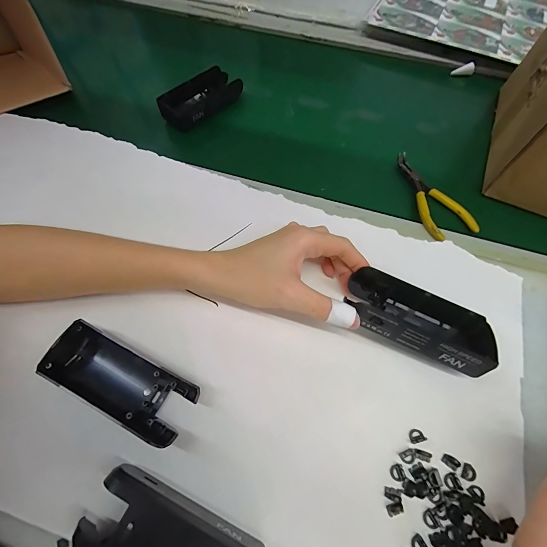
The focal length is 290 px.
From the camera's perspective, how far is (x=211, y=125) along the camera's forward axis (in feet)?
1.245

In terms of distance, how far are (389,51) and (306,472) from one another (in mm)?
555

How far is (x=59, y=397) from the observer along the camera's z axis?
218 mm

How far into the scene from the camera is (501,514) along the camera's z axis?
7.60 inches

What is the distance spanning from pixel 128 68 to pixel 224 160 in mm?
727

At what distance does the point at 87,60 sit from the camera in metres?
0.806

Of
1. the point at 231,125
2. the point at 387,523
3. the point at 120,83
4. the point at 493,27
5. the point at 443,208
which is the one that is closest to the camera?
the point at 387,523

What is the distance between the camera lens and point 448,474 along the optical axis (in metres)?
0.201

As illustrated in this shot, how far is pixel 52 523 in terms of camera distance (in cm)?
18.9

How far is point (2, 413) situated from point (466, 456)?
1.081 ft

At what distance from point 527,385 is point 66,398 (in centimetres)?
35.3

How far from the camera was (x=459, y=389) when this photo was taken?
22.5 centimetres

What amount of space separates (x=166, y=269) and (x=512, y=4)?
698 mm

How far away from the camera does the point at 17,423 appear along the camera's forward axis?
20.9cm

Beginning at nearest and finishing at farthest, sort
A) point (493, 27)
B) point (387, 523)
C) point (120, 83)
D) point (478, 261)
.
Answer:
point (387, 523) < point (478, 261) < point (493, 27) < point (120, 83)

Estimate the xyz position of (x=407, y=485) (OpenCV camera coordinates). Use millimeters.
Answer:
(90, 143, 199)

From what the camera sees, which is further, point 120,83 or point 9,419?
point 120,83

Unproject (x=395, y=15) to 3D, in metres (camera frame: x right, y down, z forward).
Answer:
(0.190, -0.400, 0.457)

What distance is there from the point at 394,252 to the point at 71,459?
0.310 metres

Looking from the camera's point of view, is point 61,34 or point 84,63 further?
point 84,63

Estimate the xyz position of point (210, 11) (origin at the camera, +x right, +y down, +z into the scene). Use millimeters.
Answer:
(-105, -438, 491)

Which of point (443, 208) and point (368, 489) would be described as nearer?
point (368, 489)

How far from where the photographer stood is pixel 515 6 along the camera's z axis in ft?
1.579
